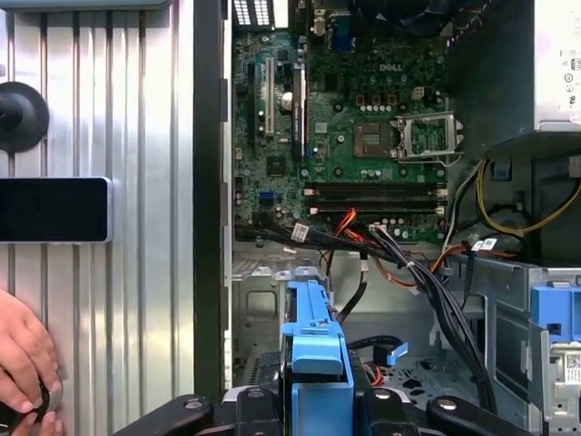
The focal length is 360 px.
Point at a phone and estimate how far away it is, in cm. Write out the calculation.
Pixel: (41, 209)
Edges: (55, 178), (55, 242)
Span in pixels = 242 - 178 = 64 px
Actual span ~ 7.5 cm
Distance = focal length * actual span / span in pixels = 360 * 7.5 / 64 = 42.2 cm
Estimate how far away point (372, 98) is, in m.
0.414
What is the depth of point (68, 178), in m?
0.422
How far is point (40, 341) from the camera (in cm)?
41.2
